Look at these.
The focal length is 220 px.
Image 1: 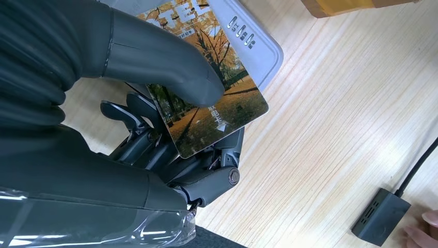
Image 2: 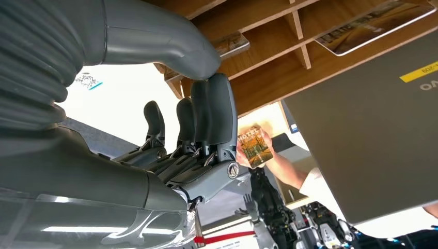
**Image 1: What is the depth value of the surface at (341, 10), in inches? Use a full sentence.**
The photo places the surface at (341, 10) at a depth of 6.2 inches.

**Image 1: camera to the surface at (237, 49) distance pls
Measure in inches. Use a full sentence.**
The surface at (237, 49) is at a depth of 5.9 inches.

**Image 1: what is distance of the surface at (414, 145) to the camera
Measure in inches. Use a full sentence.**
The camera is separated from the surface at (414, 145) by 10.8 inches.

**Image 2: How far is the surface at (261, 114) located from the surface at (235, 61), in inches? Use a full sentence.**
Taking depth into account, the surface at (261, 114) and the surface at (235, 61) are 13.3 inches apart.

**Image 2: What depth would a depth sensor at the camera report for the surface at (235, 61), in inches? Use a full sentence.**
Along the camera's viewing axis, the surface at (235, 61) is 6.7 inches out.

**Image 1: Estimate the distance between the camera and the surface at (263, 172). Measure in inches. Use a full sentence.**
Looking through the camera, the surface at (263, 172) is about 8.9 inches away.

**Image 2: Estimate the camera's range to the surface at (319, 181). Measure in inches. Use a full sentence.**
The surface at (319, 181) has a depth from the camera of 27.9 inches.

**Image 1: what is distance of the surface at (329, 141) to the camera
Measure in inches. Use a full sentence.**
The distance from the camera to the surface at (329, 141) is 9.3 inches.

